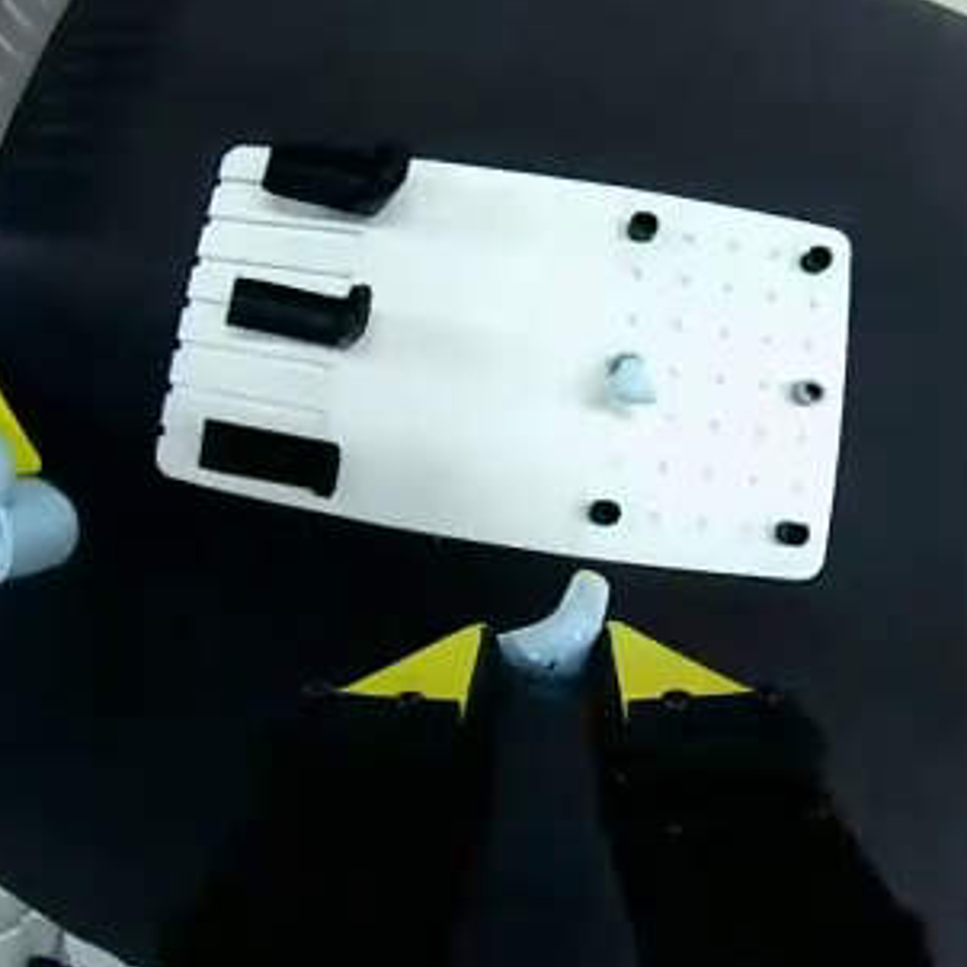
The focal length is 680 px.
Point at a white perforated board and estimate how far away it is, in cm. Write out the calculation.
Pixel: (472, 417)
Edges: (486, 541), (542, 177)
Size in the image = √((542 − 486)² + (541 − 177)²) = 368 px
True size ≈ 15.7 cm
Depth = focal length × true size / size in the image = 680 × 15.7 / 368 = 29.0 cm
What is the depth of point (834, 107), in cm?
30.6
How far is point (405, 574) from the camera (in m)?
0.267
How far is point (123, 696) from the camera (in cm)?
25.1
